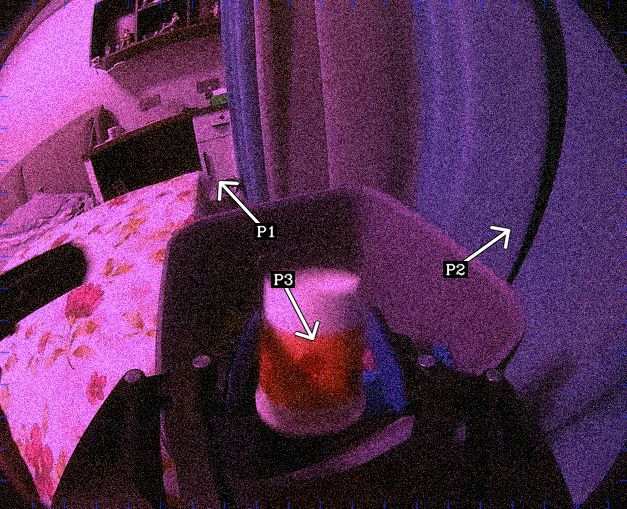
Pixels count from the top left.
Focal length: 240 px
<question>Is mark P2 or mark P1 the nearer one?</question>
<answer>mark P2</answer>
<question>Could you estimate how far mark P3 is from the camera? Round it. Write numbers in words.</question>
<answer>four inches</answer>
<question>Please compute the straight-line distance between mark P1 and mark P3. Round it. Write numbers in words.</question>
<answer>fifty-five inches</answer>
